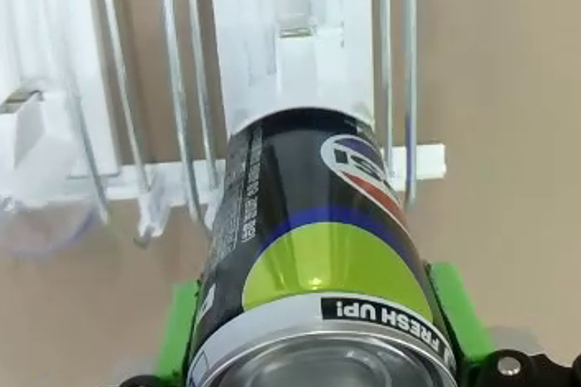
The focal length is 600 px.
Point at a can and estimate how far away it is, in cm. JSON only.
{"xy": [321, 373], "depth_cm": 9.6}
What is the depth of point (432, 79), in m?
0.26
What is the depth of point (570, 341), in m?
0.32
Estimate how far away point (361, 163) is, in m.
0.15
